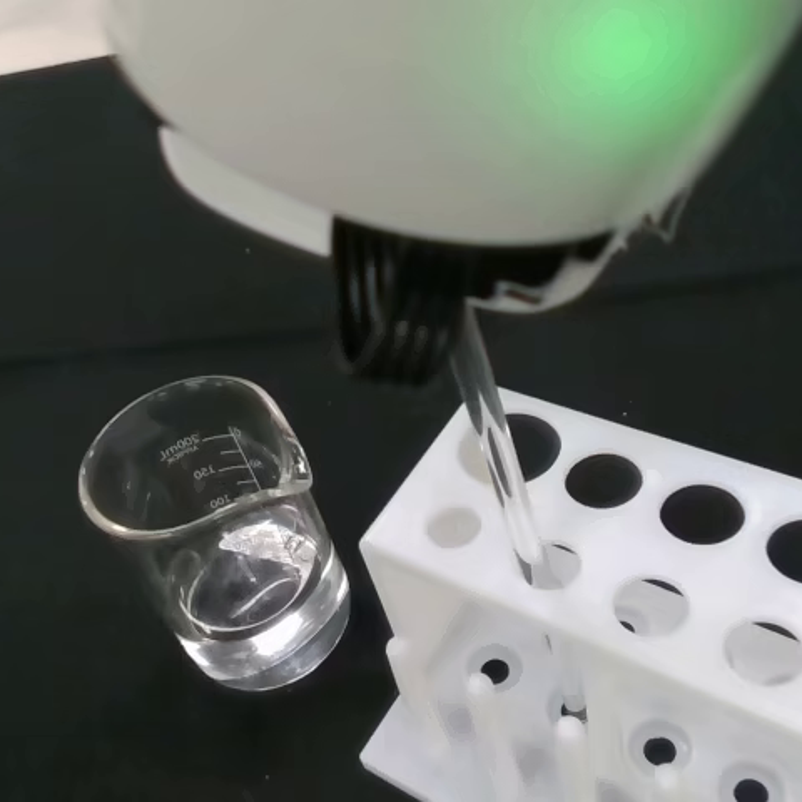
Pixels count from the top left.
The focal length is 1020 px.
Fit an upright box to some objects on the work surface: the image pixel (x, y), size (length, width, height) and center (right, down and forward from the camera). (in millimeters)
- glass beaker: [206, 483]; [66, 65, 101]; [-59, 50, 355] mm

